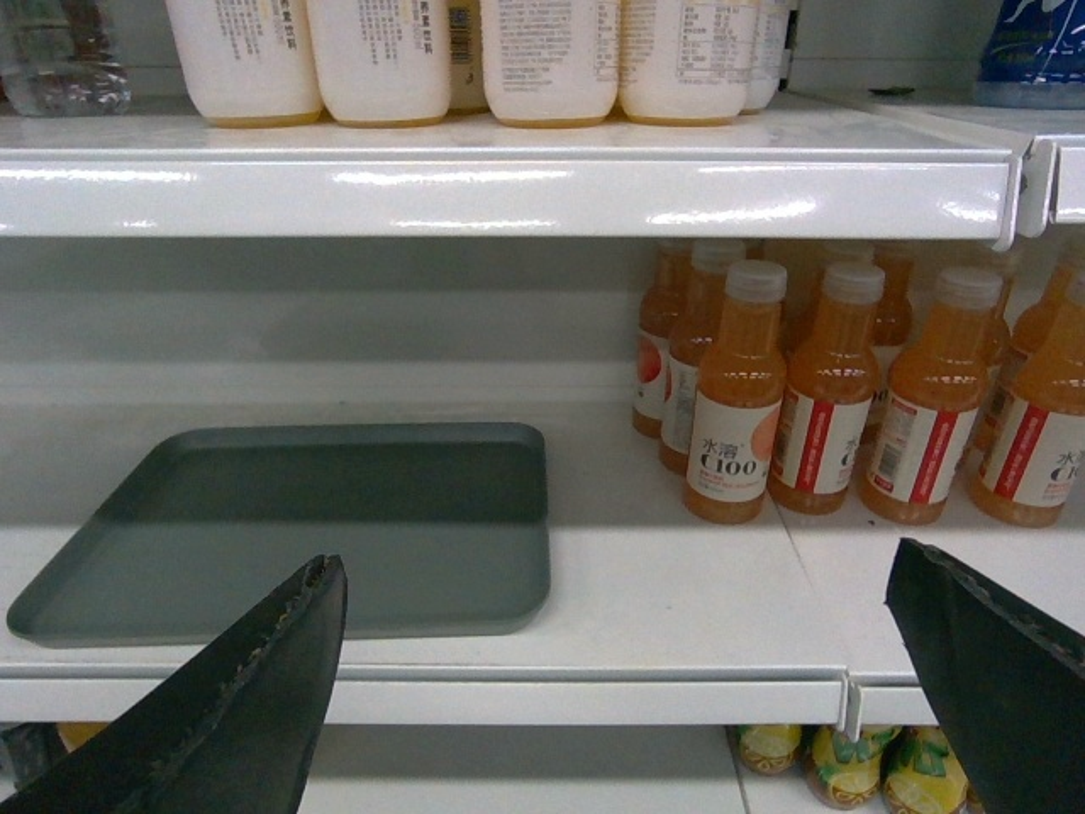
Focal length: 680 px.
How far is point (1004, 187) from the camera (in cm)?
26.0
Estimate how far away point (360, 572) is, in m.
0.47
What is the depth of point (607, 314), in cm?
63.2
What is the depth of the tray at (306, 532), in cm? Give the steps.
Actual size ≈ 34.5 cm
Edge pixels: (69, 539), (545, 525)
Size in pixels = √((545 - 69)² + (539 - 525)²) = 476 px
Depth = focal length · actual size / size in pixels = 680 · 34.5 / 476 = 49.3 cm
